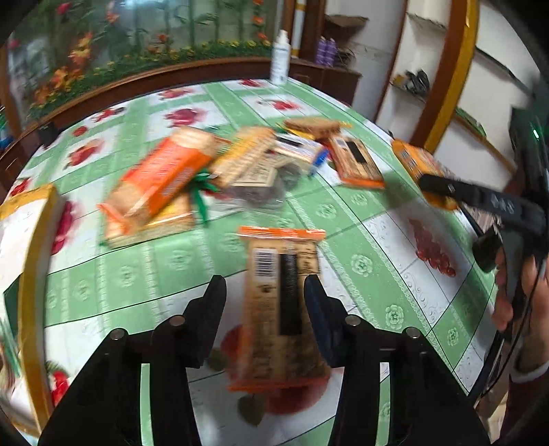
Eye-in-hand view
Q1. how far is the tan cracker pack @ (x=282, y=309) from the white bottle @ (x=280, y=57) in real life
A1. 59.7 cm.

Q2. If you measured straight from the surface at (x=88, y=186) to the orange pack @ (x=161, y=178) with a ruler, what would you get?
A2. 17.0 cm.

Q3. What is the distance between the camera and the orange pack @ (x=161, y=178)?
A3. 15.0 cm.

Q4. Quick one: the white bottle @ (x=280, y=57) or the tan cracker pack @ (x=282, y=309), which is farther out from the camera?
A4. The white bottle.

Q5. is the surface at (x=327, y=225) more distant from the lens than the surface at (x=114, y=276)
Reply YES or NO.
A5. YES.

Q6. closest to cam between the surface at (x=212, y=70) and the surface at (x=100, y=138)?
A6. The surface at (x=100, y=138).

Q7. Which has the larger distance to the camera, the surface at (x=88, y=186) or the surface at (x=239, y=314)?
A7. The surface at (x=88, y=186).

Q8. What is the distance between the camera and the surface at (x=391, y=275)?
A8. 17.6 cm.

